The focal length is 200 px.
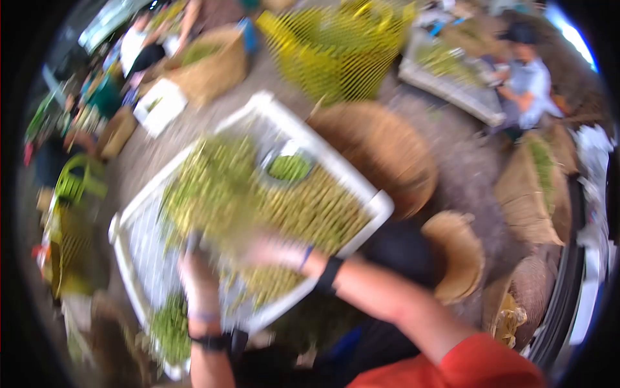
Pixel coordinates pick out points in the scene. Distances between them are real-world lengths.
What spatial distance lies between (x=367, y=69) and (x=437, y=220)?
2.240ft

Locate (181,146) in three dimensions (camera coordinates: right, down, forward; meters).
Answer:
(-0.848, -0.300, 0.983)

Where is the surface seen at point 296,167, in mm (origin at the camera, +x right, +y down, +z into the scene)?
(-64, -76, 546)

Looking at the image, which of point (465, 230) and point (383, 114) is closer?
point (465, 230)

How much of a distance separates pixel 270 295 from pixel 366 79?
0.917 metres

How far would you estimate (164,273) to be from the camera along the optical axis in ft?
1.395

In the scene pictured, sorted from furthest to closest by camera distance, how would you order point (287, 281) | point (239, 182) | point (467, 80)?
point (467, 80) > point (239, 182) > point (287, 281)

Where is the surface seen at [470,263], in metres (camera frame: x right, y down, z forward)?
(0.580, 0.263, 0.568)

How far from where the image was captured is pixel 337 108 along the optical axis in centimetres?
83.4

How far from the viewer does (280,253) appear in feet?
1.006

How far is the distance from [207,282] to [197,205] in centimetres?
25.1

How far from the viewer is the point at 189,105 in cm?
106.9

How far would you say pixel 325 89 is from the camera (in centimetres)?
77.0

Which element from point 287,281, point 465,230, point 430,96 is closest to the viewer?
point 287,281

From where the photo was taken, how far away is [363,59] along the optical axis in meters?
0.642

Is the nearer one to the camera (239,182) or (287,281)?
(287,281)

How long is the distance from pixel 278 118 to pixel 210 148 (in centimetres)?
24.3

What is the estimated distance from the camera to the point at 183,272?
25.2cm

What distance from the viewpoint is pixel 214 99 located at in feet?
3.748

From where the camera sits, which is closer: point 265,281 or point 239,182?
point 265,281

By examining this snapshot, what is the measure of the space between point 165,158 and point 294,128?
0.954 meters

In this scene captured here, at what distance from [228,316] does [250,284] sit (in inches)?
4.48

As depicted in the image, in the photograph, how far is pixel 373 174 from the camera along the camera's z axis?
0.926 m
